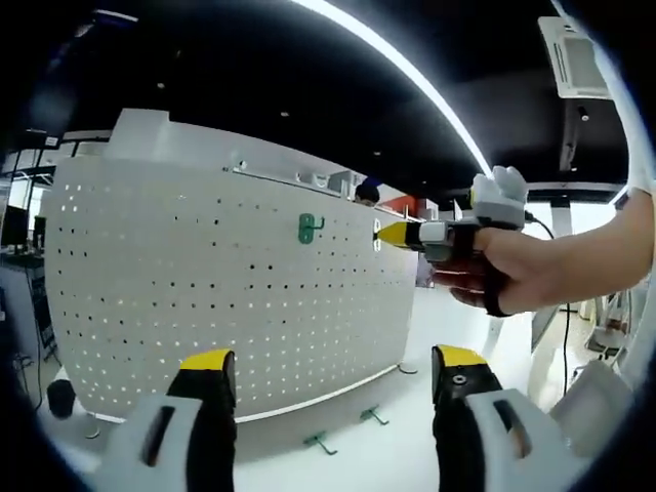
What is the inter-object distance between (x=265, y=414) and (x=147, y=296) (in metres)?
0.260

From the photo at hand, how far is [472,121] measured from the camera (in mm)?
2115

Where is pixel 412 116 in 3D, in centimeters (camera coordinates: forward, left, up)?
(232.5, -107.7, 177.1)

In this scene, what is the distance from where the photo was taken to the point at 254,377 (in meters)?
0.266

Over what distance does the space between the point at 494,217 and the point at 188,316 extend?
0.363m

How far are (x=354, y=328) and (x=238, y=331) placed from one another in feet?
0.702

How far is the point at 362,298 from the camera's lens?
0.393 m

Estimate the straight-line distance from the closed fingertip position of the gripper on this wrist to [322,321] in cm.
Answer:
22.4

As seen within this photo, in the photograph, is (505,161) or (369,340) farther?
(505,161)

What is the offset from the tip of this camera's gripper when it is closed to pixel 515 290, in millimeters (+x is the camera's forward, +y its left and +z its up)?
(20, -173, 13)

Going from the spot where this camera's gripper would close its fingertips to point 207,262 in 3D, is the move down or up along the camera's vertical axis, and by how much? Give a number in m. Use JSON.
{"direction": "up", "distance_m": 0.035}

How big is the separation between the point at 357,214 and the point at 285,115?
264.4cm

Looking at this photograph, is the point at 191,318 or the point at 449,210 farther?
the point at 449,210

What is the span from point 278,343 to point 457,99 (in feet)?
9.738

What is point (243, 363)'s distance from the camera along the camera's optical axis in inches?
10.11

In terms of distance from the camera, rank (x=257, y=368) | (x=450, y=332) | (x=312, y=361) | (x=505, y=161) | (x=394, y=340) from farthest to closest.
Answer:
(x=505, y=161), (x=450, y=332), (x=394, y=340), (x=312, y=361), (x=257, y=368)

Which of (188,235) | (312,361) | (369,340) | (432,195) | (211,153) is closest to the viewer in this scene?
(188,235)

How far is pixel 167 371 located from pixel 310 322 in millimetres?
230

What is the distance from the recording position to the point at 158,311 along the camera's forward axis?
189 mm

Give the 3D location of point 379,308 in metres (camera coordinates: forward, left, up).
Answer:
(0.425, -0.099, -0.118)

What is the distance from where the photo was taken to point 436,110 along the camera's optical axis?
2.122m

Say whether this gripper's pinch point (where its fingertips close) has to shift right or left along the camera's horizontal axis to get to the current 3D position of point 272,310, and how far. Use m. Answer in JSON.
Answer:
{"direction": "left", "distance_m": 0.079}

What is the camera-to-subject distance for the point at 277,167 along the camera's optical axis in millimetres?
2794

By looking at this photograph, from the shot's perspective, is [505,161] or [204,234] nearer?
[204,234]

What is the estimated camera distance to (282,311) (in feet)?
0.964

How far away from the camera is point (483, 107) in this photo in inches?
69.41

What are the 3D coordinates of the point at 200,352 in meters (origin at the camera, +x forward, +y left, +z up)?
(0.220, 0.169, -0.132)
